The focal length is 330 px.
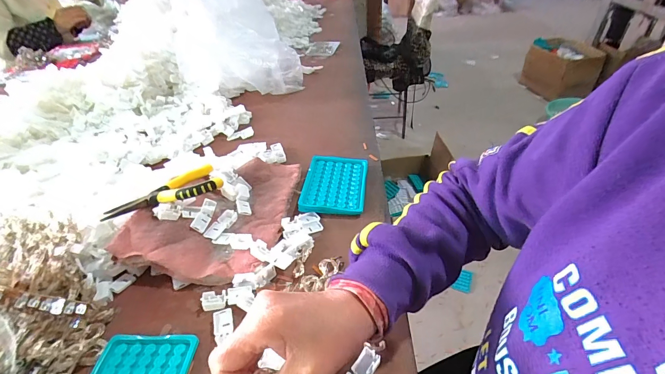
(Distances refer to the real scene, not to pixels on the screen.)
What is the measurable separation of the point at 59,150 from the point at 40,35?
1143 millimetres

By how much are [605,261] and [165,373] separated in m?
0.373

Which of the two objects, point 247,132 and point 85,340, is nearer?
point 85,340

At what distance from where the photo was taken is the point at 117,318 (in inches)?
15.13

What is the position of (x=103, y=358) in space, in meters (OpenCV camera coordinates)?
(-0.233, 0.175, 0.341)

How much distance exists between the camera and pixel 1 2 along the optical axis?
4.372 ft

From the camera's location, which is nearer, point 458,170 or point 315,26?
point 458,170

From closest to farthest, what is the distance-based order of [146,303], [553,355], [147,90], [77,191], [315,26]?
[553,355], [146,303], [77,191], [147,90], [315,26]

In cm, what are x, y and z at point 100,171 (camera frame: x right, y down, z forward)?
(-40.9, -2.7, 58.9)

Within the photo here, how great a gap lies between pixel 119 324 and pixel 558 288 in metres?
0.430

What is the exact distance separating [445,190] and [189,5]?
614 millimetres

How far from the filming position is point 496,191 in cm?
30.4

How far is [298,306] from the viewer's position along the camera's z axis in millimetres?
234

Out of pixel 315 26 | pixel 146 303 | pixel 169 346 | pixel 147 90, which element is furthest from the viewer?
pixel 315 26

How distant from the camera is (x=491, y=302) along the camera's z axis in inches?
42.16

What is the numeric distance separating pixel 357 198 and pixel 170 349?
30.4 centimetres

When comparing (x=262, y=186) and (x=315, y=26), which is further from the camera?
(x=315, y=26)

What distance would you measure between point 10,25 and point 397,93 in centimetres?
186.7

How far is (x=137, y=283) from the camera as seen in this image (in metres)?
0.427

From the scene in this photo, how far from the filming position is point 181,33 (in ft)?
2.315

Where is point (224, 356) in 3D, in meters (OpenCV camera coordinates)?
(-0.068, 0.107, 0.211)

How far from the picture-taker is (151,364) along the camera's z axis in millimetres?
335

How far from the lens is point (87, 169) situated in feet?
1.950
